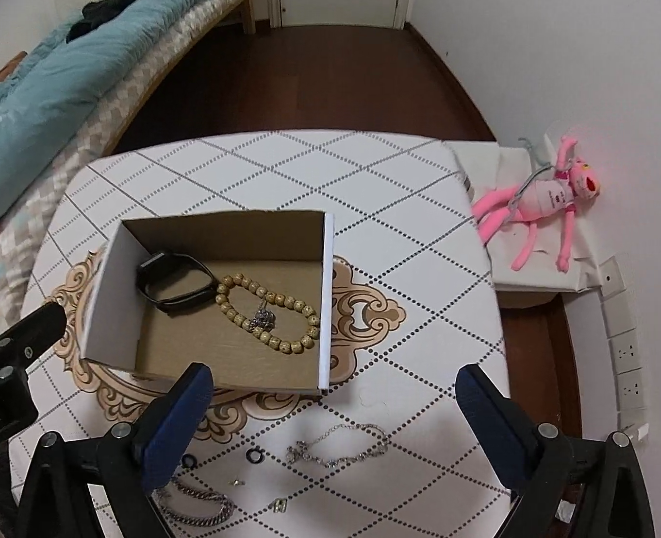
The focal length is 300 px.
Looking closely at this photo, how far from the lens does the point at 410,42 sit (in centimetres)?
151.7

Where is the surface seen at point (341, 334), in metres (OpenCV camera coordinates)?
(0.009, 0.054, 0.241)

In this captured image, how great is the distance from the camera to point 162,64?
0.575 m

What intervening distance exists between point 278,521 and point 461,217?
335 millimetres

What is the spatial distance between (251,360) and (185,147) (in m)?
0.291

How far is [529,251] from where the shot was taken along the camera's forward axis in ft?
1.863

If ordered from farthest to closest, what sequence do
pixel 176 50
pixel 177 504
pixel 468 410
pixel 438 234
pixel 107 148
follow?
1. pixel 176 50
2. pixel 107 148
3. pixel 438 234
4. pixel 177 504
5. pixel 468 410

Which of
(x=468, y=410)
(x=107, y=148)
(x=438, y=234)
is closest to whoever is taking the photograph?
(x=468, y=410)

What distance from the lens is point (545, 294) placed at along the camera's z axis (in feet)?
1.961

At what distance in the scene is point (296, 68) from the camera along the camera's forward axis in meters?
1.252

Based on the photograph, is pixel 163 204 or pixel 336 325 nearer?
pixel 336 325

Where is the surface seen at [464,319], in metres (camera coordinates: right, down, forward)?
(0.120, 0.044, 0.248)

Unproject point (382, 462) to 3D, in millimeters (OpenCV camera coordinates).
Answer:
(40, 149, 195)

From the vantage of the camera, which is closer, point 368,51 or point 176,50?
point 176,50

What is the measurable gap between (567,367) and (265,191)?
32.93 inches

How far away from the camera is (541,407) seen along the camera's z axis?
595mm

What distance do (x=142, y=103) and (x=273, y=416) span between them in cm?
77.1

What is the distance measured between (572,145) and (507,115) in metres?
0.377

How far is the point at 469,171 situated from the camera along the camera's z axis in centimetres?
66.8

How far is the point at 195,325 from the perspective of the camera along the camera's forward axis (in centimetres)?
23.8

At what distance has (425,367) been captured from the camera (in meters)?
0.229

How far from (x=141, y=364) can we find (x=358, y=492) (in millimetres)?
214

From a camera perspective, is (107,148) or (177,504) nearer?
(177,504)
